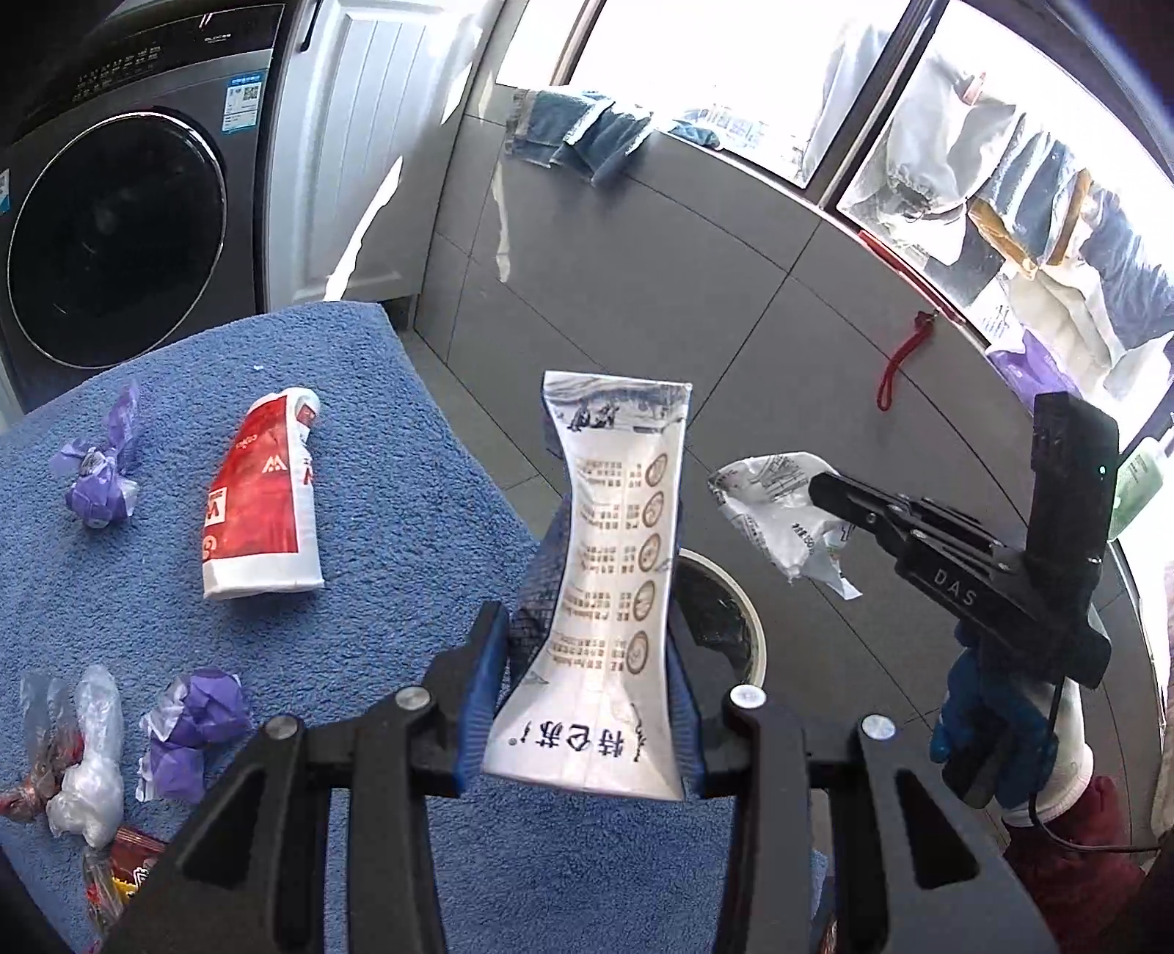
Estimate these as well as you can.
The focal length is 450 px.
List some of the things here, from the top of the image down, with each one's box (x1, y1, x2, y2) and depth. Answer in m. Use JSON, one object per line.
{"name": "blue denim cloth", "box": [506, 88, 721, 186], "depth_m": 0.508}
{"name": "red cord", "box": [876, 311, 935, 412], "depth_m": 0.346}
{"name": "red and white carton", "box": [202, 387, 324, 600], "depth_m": 0.175}
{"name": "trash bin", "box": [673, 548, 767, 687], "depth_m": 0.587}

